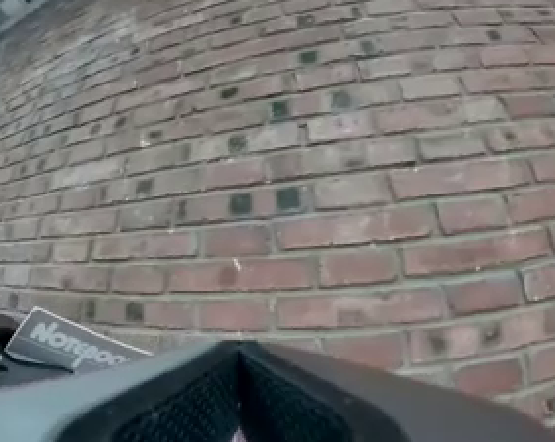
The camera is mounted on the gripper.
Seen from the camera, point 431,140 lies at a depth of 45.4 centimeters.
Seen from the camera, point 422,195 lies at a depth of 43.6 centimeters.
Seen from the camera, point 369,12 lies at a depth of 54.8 centimeters.
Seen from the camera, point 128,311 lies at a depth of 47.1 centimeters.
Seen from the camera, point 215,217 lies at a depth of 48.9 centimeters.
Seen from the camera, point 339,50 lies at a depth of 53.3 centimeters.
